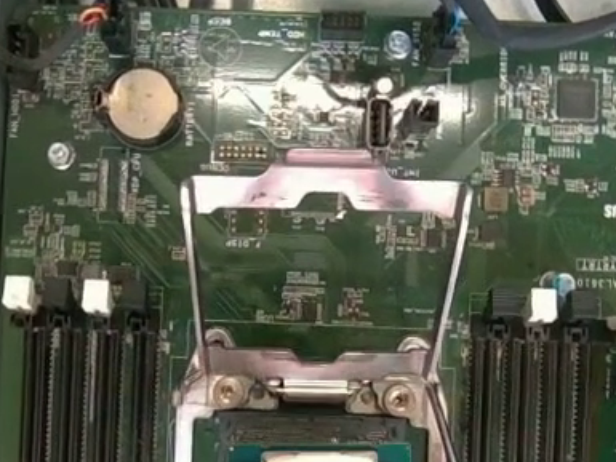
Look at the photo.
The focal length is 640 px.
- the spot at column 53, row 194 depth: 180 millimetres.
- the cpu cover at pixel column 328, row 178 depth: 133 millimetres.
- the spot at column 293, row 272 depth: 179 millimetres.
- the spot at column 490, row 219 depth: 183 millimetres.
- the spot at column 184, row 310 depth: 176 millimetres.
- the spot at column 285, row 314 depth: 177 millimetres.
